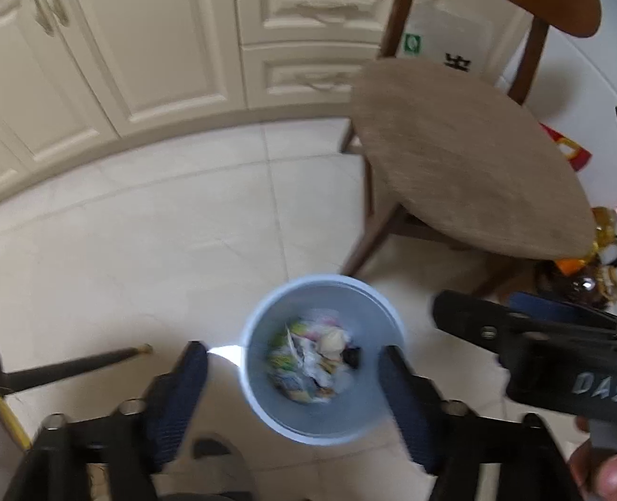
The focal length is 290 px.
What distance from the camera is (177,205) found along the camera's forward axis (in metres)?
0.757

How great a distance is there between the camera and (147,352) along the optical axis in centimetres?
61.0

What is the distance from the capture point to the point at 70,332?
1.991ft

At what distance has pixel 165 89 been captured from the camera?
2.092ft

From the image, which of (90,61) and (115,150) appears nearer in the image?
(90,61)

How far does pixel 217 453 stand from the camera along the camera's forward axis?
539mm

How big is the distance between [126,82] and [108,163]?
1.050 feet

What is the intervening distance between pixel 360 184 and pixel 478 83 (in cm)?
44.9

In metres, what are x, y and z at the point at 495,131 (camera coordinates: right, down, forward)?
(0.291, -0.190, 0.379)

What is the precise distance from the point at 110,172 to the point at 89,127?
17.4 cm

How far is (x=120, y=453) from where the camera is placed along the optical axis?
0.055 metres

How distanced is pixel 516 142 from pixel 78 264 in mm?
1041

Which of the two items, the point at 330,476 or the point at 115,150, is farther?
the point at 115,150

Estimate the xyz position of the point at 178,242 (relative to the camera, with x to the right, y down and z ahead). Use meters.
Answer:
(-0.331, -0.025, 0.723)

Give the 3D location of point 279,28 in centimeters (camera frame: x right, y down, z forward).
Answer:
(-5.9, -51.4, 55.8)

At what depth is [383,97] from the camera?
36.3cm

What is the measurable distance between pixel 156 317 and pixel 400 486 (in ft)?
2.436

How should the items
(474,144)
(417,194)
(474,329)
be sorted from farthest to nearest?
1. (474,144)
2. (417,194)
3. (474,329)

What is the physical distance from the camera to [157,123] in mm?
738

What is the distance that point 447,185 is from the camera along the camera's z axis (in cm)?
31.2

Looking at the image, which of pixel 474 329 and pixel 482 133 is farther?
pixel 482 133

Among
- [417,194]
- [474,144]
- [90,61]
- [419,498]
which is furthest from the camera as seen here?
[419,498]

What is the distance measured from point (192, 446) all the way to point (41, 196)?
942 mm
